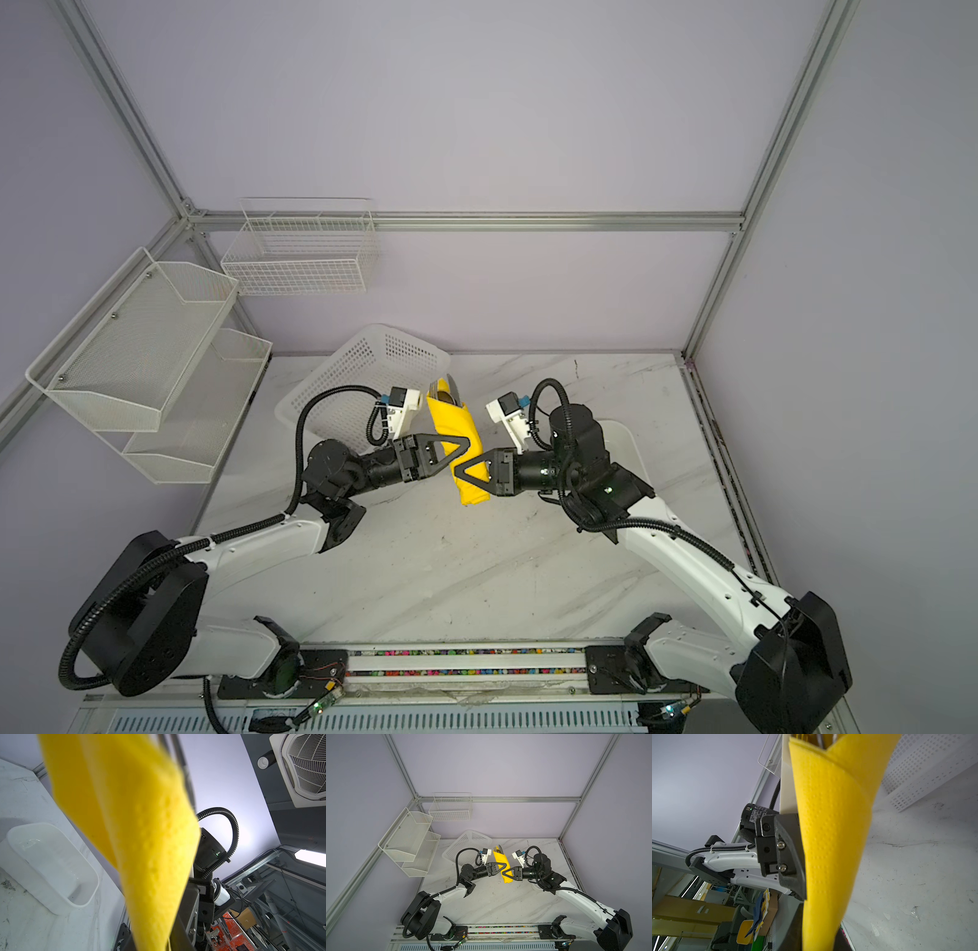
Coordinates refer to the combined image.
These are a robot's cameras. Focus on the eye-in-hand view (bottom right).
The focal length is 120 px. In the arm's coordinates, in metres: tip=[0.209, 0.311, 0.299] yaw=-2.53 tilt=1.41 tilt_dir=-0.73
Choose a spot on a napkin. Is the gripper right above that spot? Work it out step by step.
Napkin: at (833, 828)
Where the gripper would land: (941, 946)
Gap right in the image ≈ 0.062 m (as if seen from straight overhead; perspective puts the point's pixel left of the landing spot)
Gap up in the image ≈ 0.004 m
Image right, in the arm's axes = (cos(yaw), sin(yaw)) = (cos(-2.53), sin(-2.53)) = (-0.819, -0.574)
Image up, in the arm's axes = (-sin(yaw), cos(yaw)) = (0.574, -0.819)
Move = gap right × image right + gap up × image up = 0.062 × (-0.819, -0.574) + 0.004 × (0.574, -0.819) = (-0.048, -0.039) m
Target = tip + move = (0.209, 0.311) + (-0.048, -0.039) = (0.161, 0.272) m
Distance to move = √((-0.048)² + (-0.039)²) = 0.062 m
Lined up (within 0.02 m)? 0.062 ≥ 0.02, so no
